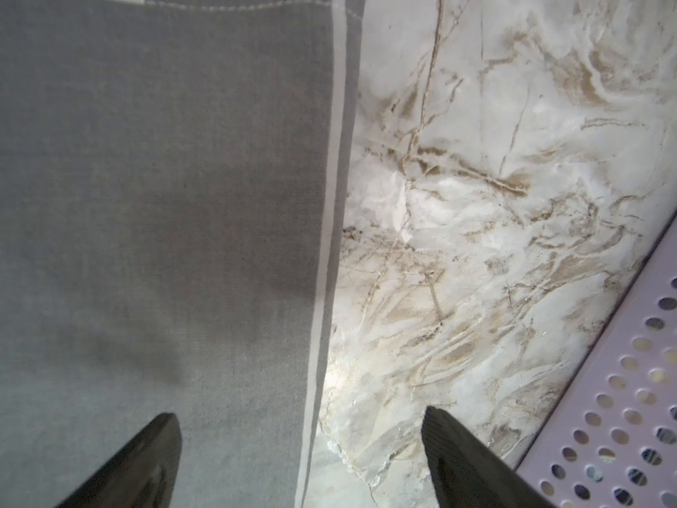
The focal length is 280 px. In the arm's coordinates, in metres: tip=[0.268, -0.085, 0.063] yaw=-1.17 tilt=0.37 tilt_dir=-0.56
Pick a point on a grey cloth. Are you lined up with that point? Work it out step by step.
Grey cloth: pixel (113, 136)
Where the gripper would land: (280, 360)
Offset right in the picture ≈ -0.049 m
Offset up in the picture ≈ 0.084 m
Picture right, in the arm's axes = (cos(yaw), sin(yaw)) = (cos(-1.17), sin(-1.17)) = (0.390, -0.921)
Picture up, in the arm's axes = (-sin(yaw), cos(yaw)) = (0.921, 0.390)
Move = offset right × picture right + offset up × picture up = -0.049 × (0.390, -0.921) + 0.084 × (0.921, 0.390) = (0.058, 0.078) m
Goal = tip + move = (0.268, -0.085) + (0.058, 0.078) = (0.326, -0.007) m
Distance to move = √(0.058² + 0.078²) = 0.097 m
Lined up (within 0.02 m)? 0.097 ≥ 0.02, so no
